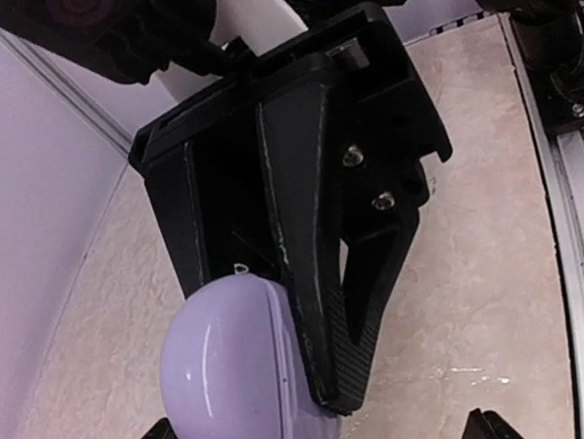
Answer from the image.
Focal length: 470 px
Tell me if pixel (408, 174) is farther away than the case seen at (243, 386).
Yes.
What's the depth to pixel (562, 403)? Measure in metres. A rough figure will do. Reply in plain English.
The distance from the camera to pixel (562, 403) is 0.24 m.
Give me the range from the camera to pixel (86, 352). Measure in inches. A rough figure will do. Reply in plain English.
The distance between the lens and pixel (86, 352) is 23 in.
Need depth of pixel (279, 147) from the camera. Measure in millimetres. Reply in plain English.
Pixel (279, 147) sits 115 mm from the camera.
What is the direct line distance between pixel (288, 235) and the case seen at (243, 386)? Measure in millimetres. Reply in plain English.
The estimated distance from the case seen at (243, 386) to pixel (288, 235) is 36 mm.
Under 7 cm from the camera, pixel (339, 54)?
No.
